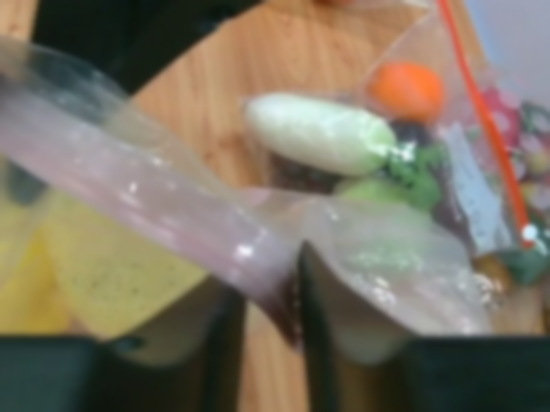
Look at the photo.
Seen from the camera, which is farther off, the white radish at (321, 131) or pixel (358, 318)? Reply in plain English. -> The white radish at (321, 131) is farther.
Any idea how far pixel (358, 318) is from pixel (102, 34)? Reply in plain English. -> Somewhere around 0.082 m.
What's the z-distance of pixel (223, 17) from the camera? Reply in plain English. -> I'd say 0.102 m.
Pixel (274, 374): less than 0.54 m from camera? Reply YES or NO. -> YES
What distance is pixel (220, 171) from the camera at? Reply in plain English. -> 0.457 m from the camera.
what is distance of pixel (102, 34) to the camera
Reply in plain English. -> Somewhere near 0.108 m.
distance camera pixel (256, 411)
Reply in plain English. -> 0.387 m from the camera.
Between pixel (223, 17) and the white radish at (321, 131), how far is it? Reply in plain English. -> 0.292 m
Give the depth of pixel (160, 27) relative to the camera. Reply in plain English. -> Looks like 0.100 m.
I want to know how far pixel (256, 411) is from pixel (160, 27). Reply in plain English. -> Best guess: 0.349 m.
